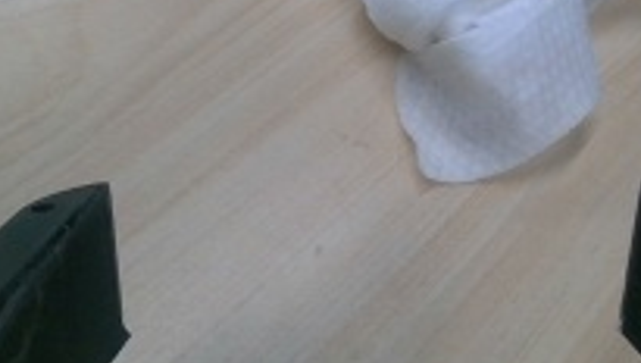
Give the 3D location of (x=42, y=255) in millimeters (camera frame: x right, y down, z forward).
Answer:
(-32, 8, 76)

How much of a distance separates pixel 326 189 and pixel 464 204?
0.033 m

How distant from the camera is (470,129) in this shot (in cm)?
16.5

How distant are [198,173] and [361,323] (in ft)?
0.164

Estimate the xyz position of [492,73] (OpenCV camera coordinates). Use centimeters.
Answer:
(4.0, -2.5, 15.9)

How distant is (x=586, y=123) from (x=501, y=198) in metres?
0.038

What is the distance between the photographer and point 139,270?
0.141 metres

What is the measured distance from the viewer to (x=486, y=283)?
15.2 cm

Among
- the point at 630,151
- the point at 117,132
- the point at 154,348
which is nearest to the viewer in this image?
the point at 154,348

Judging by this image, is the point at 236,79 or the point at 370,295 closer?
the point at 370,295

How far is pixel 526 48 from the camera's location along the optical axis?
0.531 ft

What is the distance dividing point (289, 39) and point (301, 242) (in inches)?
2.40

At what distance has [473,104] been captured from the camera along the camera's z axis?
0.163 meters

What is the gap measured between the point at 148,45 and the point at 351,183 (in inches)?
2.52

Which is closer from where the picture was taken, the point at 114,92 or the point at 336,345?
the point at 336,345

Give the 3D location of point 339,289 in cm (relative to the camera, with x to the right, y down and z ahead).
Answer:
(0.4, 2.3, 14.6)

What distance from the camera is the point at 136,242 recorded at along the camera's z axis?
144mm

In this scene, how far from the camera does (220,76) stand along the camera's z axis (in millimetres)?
172

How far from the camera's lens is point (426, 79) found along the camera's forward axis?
0.170m

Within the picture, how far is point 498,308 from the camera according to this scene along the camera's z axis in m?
0.149

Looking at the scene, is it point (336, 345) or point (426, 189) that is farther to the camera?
point (426, 189)

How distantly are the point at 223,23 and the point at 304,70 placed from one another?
26 millimetres

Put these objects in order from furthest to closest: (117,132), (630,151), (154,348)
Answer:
(630,151) → (117,132) → (154,348)
